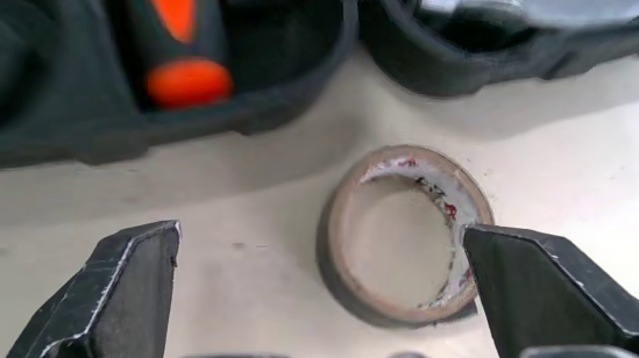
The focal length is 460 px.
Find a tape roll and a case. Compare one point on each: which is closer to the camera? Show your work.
Tape roll: at (421, 167), depth ~ 14.3 cm
Case: at (29, 21), depth ~ 12.1 cm
Compare the depths: 12.1 < 14.3
Closer to the camera: case
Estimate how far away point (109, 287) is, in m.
0.07
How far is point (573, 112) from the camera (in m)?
0.17
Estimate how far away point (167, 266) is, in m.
0.10
